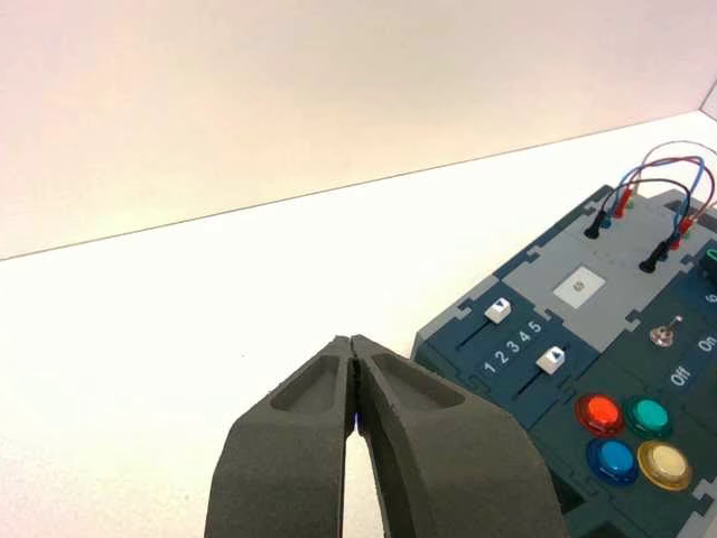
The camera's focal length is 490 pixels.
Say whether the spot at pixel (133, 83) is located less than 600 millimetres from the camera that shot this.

yes

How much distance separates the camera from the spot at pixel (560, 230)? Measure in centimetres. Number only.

49.3

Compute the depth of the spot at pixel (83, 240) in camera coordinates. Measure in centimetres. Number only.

49.7

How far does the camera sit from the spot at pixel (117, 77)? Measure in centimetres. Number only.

40.2

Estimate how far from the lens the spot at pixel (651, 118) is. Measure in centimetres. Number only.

70.5

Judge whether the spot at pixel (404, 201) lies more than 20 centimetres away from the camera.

yes

